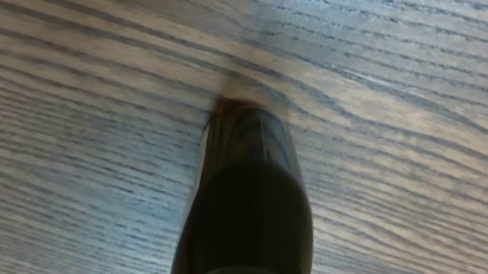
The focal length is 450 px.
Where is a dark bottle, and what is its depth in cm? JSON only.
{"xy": [241, 265], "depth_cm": 9.1}
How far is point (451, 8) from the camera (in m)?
0.146
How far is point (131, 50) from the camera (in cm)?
15.2
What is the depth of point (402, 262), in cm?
19.1
